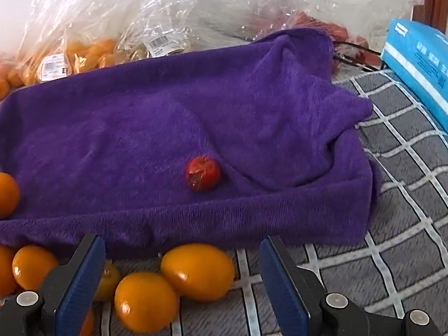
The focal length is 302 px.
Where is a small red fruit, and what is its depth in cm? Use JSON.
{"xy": [202, 173], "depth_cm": 20.2}
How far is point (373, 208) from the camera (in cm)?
16.9
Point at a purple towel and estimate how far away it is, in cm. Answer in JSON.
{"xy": [156, 143], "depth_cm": 25.5}
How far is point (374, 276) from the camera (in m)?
0.142
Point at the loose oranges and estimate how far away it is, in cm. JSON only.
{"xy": [147, 300], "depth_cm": 14.0}
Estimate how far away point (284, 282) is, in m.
0.084
